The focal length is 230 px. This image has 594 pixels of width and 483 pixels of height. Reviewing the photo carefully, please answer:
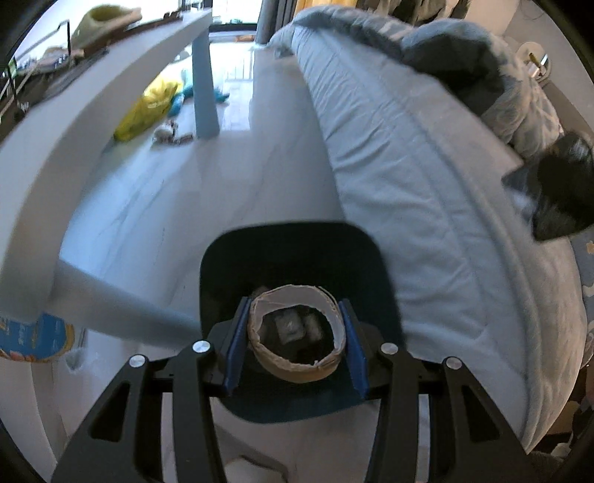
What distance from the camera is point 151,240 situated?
1.694 feet

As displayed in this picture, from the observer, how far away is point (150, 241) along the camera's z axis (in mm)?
515

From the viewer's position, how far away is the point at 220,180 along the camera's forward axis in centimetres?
62.6

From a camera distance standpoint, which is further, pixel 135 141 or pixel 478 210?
pixel 135 141

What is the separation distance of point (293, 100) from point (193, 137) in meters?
0.477

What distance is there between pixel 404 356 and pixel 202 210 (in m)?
0.600

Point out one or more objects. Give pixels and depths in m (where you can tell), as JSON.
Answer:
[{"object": "bin", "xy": [294, 257], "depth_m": 0.352}, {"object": "cardboard ring", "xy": [297, 334]}]

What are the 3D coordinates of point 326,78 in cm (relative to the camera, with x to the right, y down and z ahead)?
(7.8, -41.8, 45.5)

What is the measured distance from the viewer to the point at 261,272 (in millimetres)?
381

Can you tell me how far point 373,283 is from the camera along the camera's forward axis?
295mm

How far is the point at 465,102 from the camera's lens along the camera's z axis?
0.238 metres

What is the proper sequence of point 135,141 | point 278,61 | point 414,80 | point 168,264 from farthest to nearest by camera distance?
point 278,61 → point 135,141 → point 168,264 → point 414,80

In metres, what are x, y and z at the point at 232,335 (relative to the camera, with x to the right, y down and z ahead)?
(-0.025, 0.036, 0.085)

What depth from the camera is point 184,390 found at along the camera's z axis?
0.052 m

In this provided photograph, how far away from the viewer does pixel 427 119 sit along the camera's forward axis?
212mm

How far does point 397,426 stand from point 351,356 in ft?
0.139

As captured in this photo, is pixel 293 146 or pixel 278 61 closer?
pixel 293 146

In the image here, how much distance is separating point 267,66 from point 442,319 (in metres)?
1.431
